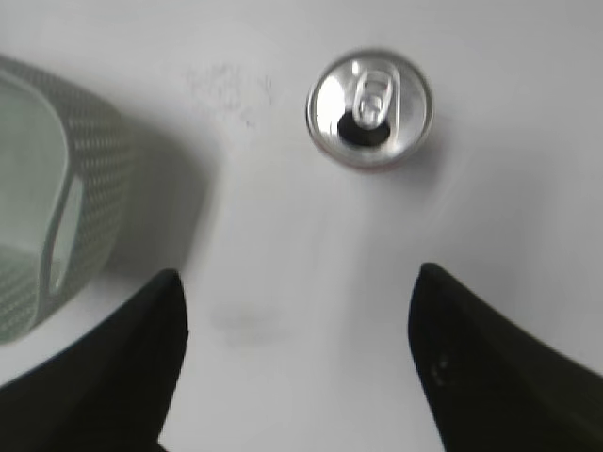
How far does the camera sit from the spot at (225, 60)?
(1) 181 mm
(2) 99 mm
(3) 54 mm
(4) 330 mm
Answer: 4
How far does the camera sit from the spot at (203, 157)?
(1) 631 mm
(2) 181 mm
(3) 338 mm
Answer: 3
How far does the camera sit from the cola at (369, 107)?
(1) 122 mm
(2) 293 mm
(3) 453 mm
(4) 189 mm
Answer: 4
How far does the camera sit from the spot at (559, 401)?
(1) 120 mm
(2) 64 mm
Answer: 2
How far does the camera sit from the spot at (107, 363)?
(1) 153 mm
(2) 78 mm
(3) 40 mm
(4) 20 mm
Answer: 2
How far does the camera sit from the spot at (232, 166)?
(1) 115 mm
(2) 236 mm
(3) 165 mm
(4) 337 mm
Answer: 4
